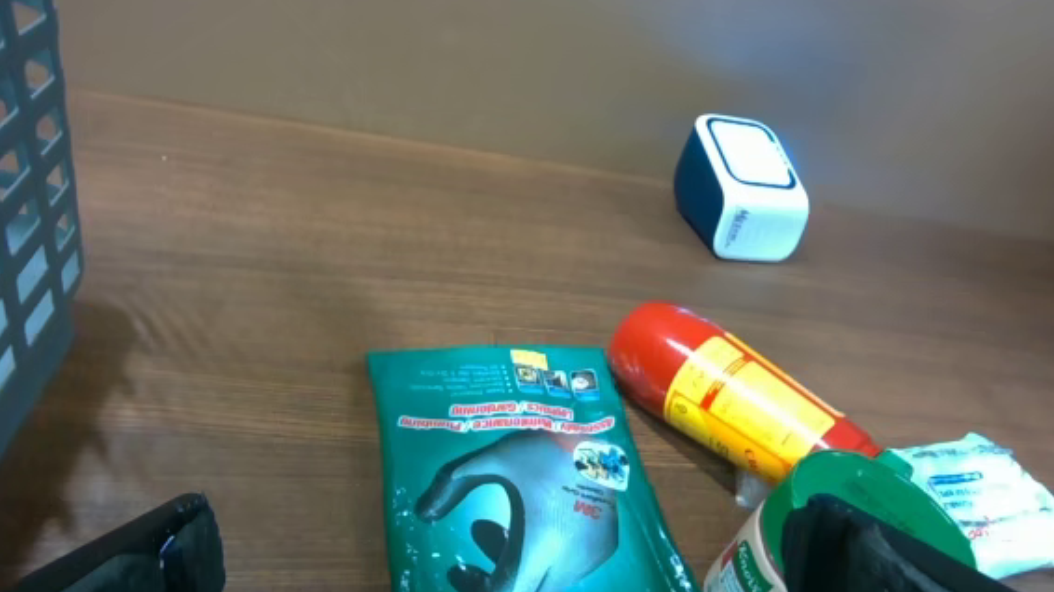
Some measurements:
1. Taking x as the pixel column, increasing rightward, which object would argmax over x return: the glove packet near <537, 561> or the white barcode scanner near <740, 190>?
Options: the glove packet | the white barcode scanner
the white barcode scanner
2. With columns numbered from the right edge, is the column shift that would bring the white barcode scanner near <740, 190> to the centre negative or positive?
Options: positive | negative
positive
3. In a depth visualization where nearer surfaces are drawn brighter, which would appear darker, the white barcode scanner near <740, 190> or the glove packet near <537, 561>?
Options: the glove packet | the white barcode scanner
the white barcode scanner
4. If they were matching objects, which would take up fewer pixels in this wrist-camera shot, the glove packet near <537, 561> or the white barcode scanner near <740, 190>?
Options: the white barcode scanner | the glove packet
the white barcode scanner
